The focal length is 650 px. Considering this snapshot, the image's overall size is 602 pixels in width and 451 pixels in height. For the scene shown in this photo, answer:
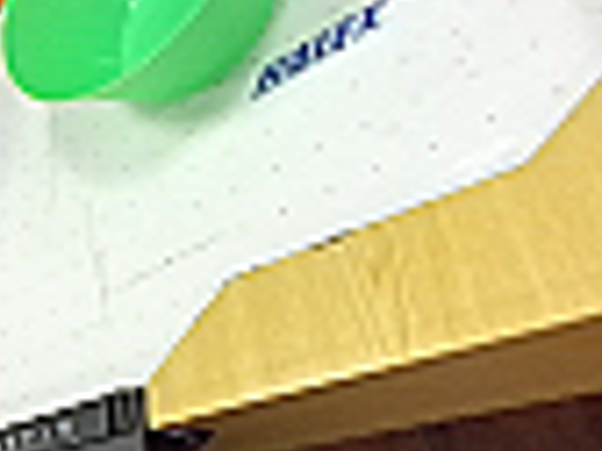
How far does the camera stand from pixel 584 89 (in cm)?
26.3

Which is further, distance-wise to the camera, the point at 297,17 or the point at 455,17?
the point at 297,17

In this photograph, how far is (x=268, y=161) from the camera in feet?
1.093

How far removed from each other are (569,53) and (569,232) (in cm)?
7.4

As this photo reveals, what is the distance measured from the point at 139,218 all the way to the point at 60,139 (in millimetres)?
118

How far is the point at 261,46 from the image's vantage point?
14.31 inches

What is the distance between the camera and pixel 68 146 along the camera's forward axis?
432 mm

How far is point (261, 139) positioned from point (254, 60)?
5.2 centimetres

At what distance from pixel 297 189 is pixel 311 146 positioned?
0.073 ft

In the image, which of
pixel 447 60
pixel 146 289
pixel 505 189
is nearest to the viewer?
pixel 505 189

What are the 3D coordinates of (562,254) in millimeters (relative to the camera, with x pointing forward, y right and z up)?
(243, 88, -10)

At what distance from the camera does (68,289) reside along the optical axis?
382 millimetres

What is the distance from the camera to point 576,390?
0.938 feet

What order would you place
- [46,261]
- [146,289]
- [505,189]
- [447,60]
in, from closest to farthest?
[505,189], [447,60], [146,289], [46,261]

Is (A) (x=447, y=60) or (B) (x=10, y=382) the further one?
(B) (x=10, y=382)

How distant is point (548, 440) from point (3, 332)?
78.2cm

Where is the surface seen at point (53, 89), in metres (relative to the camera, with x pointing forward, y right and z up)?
(0.372, -0.148, 0.083)

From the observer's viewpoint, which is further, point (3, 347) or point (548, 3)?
point (3, 347)

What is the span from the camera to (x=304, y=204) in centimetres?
31.3

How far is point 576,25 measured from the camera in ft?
0.905

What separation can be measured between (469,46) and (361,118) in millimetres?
53

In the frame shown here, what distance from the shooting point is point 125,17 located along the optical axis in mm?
435

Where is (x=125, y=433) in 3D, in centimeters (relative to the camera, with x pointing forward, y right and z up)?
(31.7, -8.9, -10.6)
